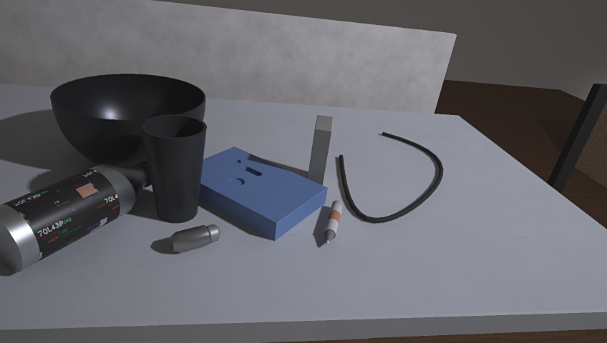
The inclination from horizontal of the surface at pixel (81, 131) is 84°.
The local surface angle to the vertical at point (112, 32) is 0°.
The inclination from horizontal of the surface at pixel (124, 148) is 74°.
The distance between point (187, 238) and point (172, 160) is 8.1cm.
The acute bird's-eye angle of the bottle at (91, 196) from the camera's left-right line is 62°.
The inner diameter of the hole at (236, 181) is 2.1cm.
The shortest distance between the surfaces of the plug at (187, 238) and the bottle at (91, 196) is 6.5cm.
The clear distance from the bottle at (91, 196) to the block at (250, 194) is 3.1cm.
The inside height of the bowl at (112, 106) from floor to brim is 8.8cm.
